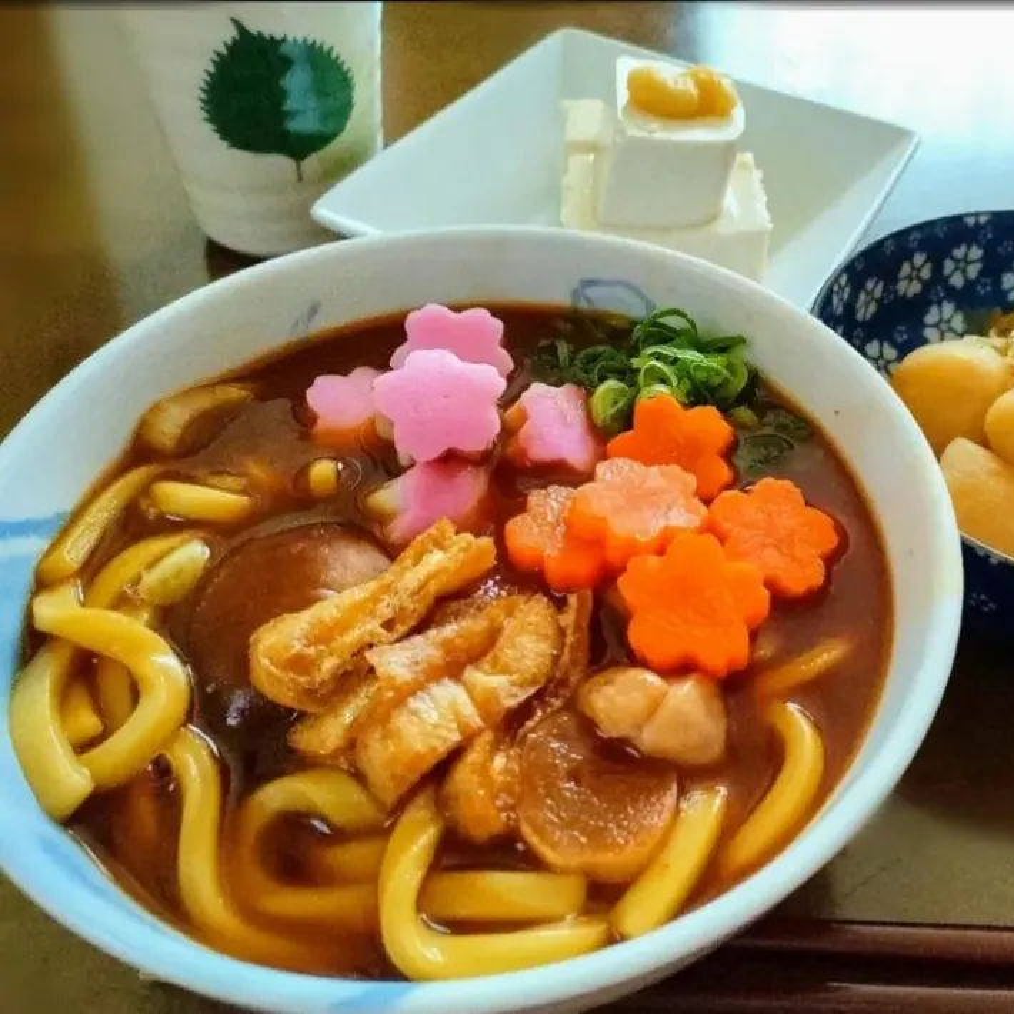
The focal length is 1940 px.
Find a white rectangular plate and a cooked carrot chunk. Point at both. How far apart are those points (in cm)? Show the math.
White rectangular plate: at (523, 162), depth ≈ 57.2 cm
Cooked carrot chunk: at (693, 607), depth ≈ 38.1 cm
Offset across the image ≈ 13.1 cm
Depth offset = 57.2 - 38.1 = 19.1 cm
Distance = sqrt(offset across the image^2 + depth offset^2) = sqrt(13.1^2 + 19.1^2) = 23.2 cm
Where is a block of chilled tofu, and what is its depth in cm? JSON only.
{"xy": [701, 242], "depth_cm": 50.5}
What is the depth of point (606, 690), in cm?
37.2
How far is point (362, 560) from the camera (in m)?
0.398
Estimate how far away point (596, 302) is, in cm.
44.8
